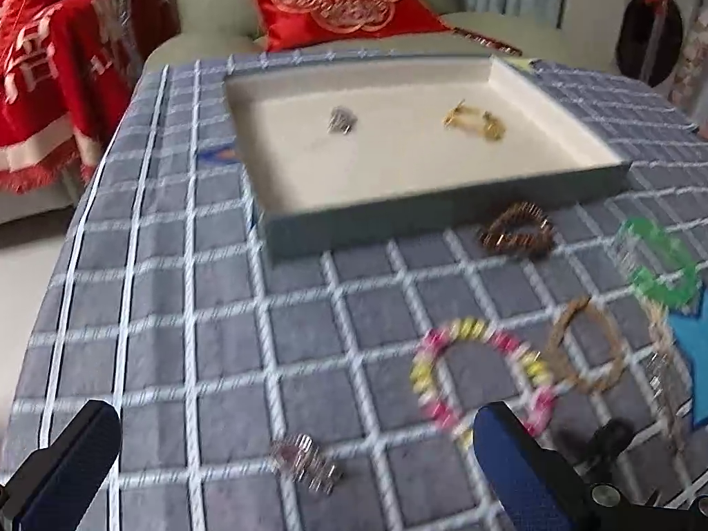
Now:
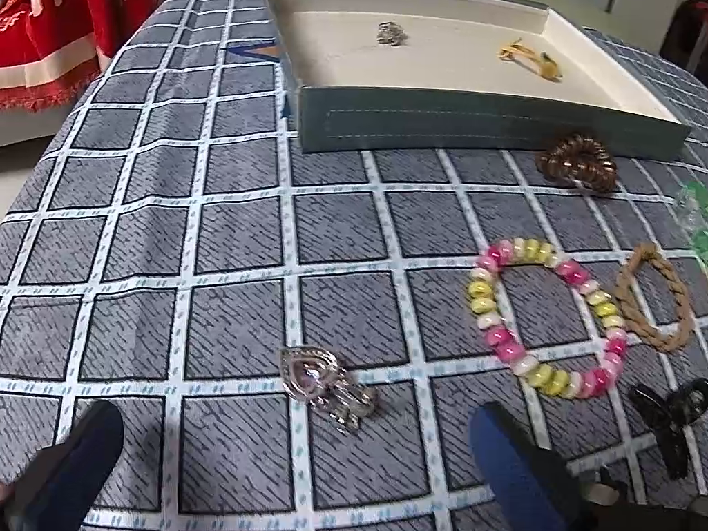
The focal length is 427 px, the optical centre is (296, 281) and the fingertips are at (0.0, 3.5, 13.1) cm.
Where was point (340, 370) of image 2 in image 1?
[315, 448]
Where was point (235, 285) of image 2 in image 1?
[229, 389]
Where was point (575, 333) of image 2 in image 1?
[507, 393]
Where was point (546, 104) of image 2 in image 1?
[480, 187]
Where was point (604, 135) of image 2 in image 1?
[543, 192]
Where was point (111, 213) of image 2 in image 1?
[121, 334]
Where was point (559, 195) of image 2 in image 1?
[498, 265]
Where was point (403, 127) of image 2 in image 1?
[354, 228]
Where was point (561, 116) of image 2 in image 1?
[498, 189]
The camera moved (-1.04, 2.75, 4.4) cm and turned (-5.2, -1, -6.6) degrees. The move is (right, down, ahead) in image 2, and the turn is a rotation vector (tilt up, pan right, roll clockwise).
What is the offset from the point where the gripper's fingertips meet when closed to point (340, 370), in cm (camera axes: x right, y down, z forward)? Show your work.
Same point in image 1: (315, 448)
Lens distortion: too large to triangulate
Depth ≈ 13.1 cm
Right of the camera = (x - centre x) * depth / focal length = (340 - 296) * 13.1 / 427 = 1.3 cm
Down from the camera = (y - centre y) * depth / focal length = (370 - 281) * 13.1 / 427 = 2.7 cm
Offset = (right, down, depth) - fingertips = (1.3, 2.7, 13.1) - (0.0, 3.5, 13.1) = (1.3, -0.8, 0.0) cm
Would the fingertips close on that exact spot? yes
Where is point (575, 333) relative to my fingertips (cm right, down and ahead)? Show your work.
Same point in image 1: (507, 393)
Lens distortion: too large to triangulate
Depth ≈ 13.8 cm
Right of the camera ≈ 10.7 cm
Down from the camera ≈ 2.0 cm
Offset = (right, down, depth) - fingertips = (10.7, 2.0, 13.8) - (0.0, 3.5, 13.1) = (10.7, -1.5, 0.7) cm
Would the fingertips close on that exact spot? no
